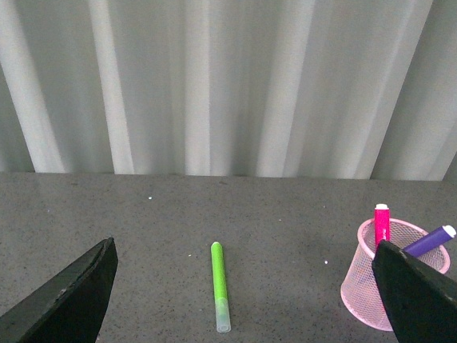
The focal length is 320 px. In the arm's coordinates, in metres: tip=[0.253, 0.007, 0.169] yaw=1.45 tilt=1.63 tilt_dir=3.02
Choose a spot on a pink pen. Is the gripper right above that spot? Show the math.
Pink pen: pixel (383, 233)
Spot straight below the gripper: below the picture
Offset right in the picture ~ 0.168 m
Offset up in the picture ~ 0.185 m
Picture right, in the arm's axes = (cos(yaw), sin(yaw)) = (cos(1.45), sin(1.45)) = (0.121, 0.993)
Picture up, in the arm's axes = (-sin(yaw), cos(yaw)) = (-0.993, 0.121)
Move = offset right * picture right + offset up * picture up = 0.168 * (0.121, 0.993) + 0.185 * (-0.993, 0.121) = (-0.163, 0.189) m
New position = tip + move = (0.253, 0.007) + (-0.163, 0.189) = (0.090, 0.196) m
Distance to move = sqrt((-0.163)**2 + 0.189**2) = 0.250 m
Lined up (within 0.02 m)? 0.250 >= 0.02, so no
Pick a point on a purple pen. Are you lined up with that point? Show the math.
Purple pen: pixel (445, 233)
Spot straight below the gripper: below the picture
Offset right in the picture ~ 0.226 m
Offset up in the picture ~ 0.178 m
Picture right, in the arm's axes = (cos(yaw), sin(yaw)) = (cos(1.45), sin(1.45)) = (0.121, 0.993)
Picture up, in the arm's axes = (-sin(yaw), cos(yaw)) = (-0.993, 0.121)
Move = offset right * picture right + offset up * picture up = 0.226 * (0.121, 0.993) + 0.178 * (-0.993, 0.121) = (-0.149, 0.246) m
New position = tip + move = (0.253, 0.007) + (-0.149, 0.246) = (0.104, 0.253) m
Distance to move = sqrt((-0.149)**2 + 0.246**2) = 0.288 m
Lined up (within 0.02 m)? 0.288 >= 0.02, so no
